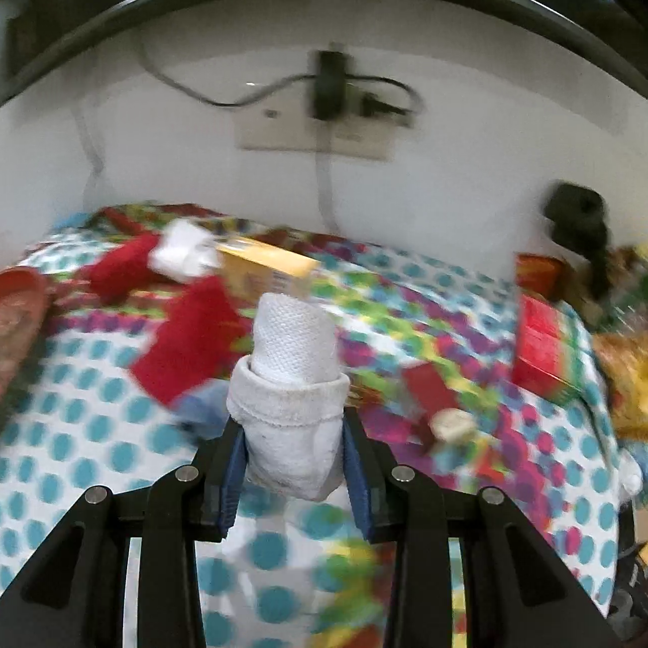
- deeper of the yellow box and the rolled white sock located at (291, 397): The yellow box
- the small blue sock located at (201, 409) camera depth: 6 inches
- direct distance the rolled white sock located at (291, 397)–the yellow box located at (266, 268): 7 inches
